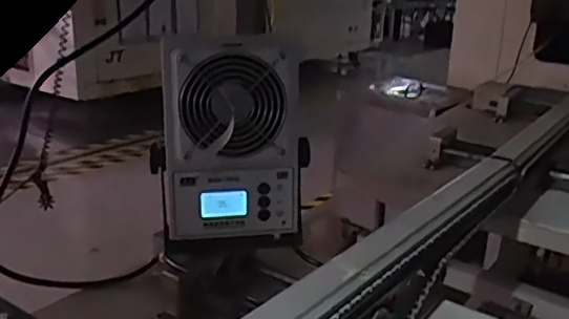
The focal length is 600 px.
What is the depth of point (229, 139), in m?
0.62
